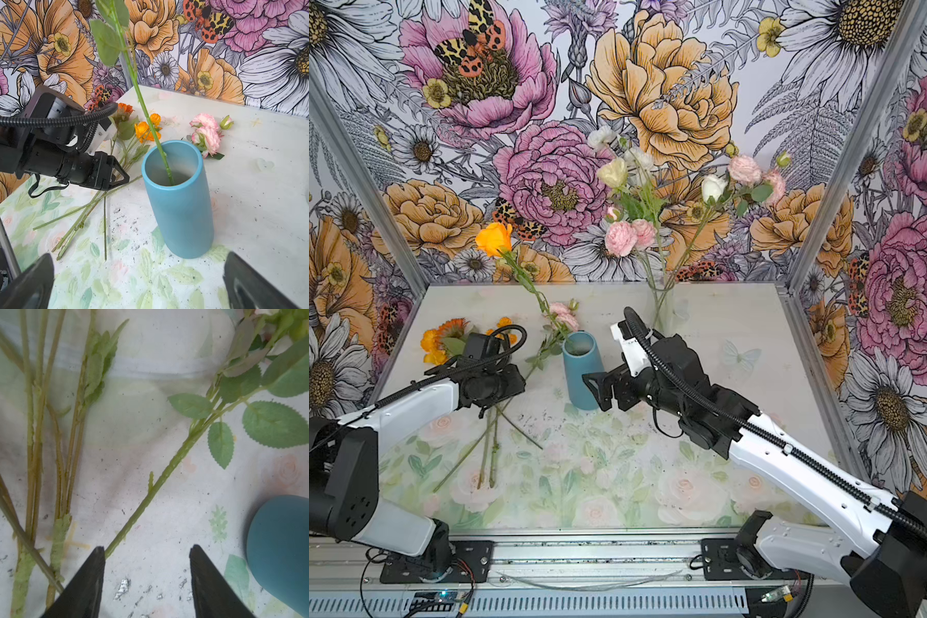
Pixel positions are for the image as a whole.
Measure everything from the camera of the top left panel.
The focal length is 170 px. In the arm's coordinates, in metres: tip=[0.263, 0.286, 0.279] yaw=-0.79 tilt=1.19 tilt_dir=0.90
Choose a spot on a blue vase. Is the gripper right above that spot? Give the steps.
Blue vase: at (180, 203)
Going straight down, the gripper lands at: (182, 301)
Gap right in the image ≈ 0.026 m
Gap up in the image ≈ 0.070 m
Image right, in the arm's axes = (cos(yaw), sin(yaw)) = (cos(-0.79), sin(-0.79)) = (0.704, -0.710)
Image up, in the arm's axes = (-sin(yaw), cos(yaw)) = (0.710, 0.704)
Move = gap right × image right + gap up × image up = 0.026 × (0.704, -0.710) + 0.070 × (0.710, 0.704) = (0.068, 0.031) m
New position = tip + move = (0.263, 0.286) + (0.068, 0.031) = (0.331, 0.317) m
Length of the move = √(0.068² + 0.031²) = 0.075 m
Lined up (within 0.02 m)? 0.075 ≥ 0.02, so no
